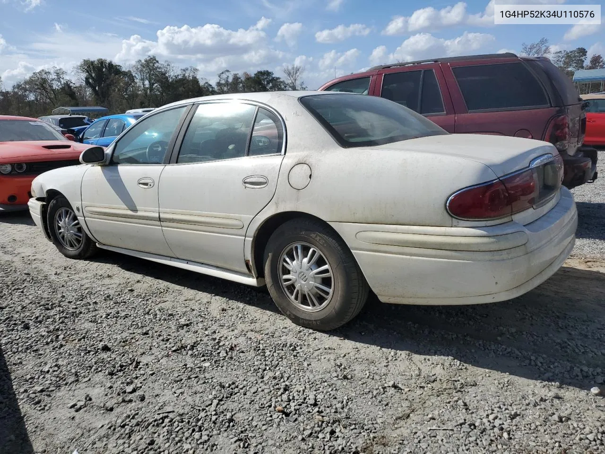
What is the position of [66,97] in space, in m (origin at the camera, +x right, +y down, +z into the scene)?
(-28.67, -15.75, 56.16)

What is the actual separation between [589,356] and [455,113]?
11.5 feet

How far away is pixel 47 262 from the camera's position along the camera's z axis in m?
4.89

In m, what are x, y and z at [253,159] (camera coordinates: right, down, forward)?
(-0.34, -0.47, 3.21)

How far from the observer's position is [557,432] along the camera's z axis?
2025 mm

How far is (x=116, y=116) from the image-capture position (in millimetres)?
10062

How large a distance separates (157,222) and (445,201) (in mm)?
2402

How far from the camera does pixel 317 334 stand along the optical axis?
3070 mm

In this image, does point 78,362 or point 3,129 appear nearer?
point 78,362

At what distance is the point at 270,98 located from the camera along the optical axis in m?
3.38

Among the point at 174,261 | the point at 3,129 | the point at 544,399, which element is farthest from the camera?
the point at 3,129

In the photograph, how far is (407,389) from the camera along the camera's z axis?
7.91ft

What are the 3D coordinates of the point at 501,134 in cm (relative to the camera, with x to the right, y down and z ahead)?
(222, -104, 517)

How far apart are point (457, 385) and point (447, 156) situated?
121 cm

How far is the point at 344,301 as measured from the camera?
2859mm

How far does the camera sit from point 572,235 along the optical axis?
3.00 meters

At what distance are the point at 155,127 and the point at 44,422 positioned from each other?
8.44 ft

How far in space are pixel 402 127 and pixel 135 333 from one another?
2388 mm

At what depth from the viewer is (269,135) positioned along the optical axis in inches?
126

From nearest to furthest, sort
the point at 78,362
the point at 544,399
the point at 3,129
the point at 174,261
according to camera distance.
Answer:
the point at 544,399
the point at 78,362
the point at 174,261
the point at 3,129

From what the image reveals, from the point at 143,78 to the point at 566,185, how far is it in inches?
2295

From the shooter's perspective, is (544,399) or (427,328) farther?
(427,328)
